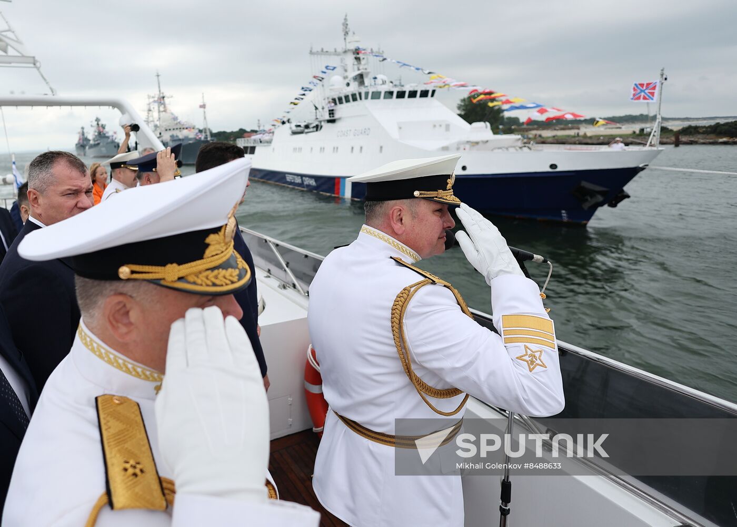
Q1. Tell me the distance from the viewpoint to the white glove at 213,409. Report lengths in cm. Roughly is fine. Format: JSON
A1. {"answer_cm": 54}

Q2. Tell me the distance from the viewpoint to the white peaked cap at 143,213. Report lengths in cm. Roughly is fine. Format: JSON
A2. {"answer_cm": 60}

Q3. Tell me the distance from the viewpoint to the spot at 189,194. Report lengths in cm. Roughly is fine. Format: JSON
A3. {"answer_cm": 61}

Q4. Tell me the distance from the viewpoint to the spot at 216,251. Report lengths in cm. Roughly is fine. Format: JSON
A4. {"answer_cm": 65}

Q5. Tell me the distance from the viewpoint to the spot at 488,343. Report lengths in cm. Roughly is fine. Format: JSON
A5. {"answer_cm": 86}

Q6. Tell me the distance from the viewpoint to the spot at 470,345. Report lengths in cm. Roughly is fine. Format: JSON
A6. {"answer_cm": 86}

Q7. Find the real distance, not the image one, between the white glove at 213,409 and the spot at 488,343. Report lengths in cm. Roughly is fine. Format: JSON
A7. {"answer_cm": 48}

